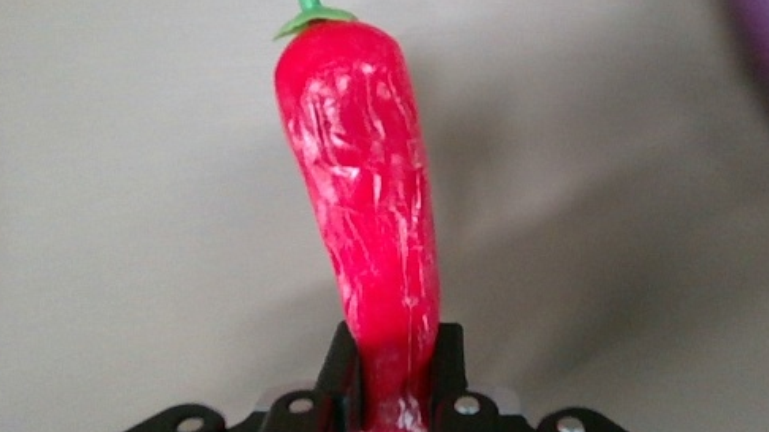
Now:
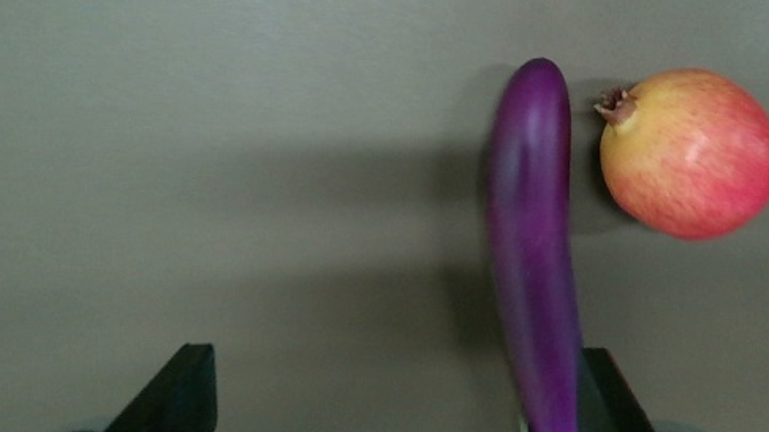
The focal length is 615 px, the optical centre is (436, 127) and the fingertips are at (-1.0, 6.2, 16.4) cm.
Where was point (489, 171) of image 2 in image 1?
[738, 6]
